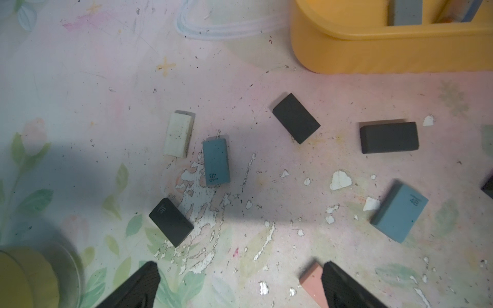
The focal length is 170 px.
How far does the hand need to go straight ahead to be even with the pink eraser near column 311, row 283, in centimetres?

3.2 cm in the pointing direction.

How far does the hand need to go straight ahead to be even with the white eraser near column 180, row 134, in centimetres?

11.6 cm in the pointing direction.

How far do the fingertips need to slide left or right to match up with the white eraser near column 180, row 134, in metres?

About 0.067 m to the left.

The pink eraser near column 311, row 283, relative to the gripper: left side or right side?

Right, judging by the image.

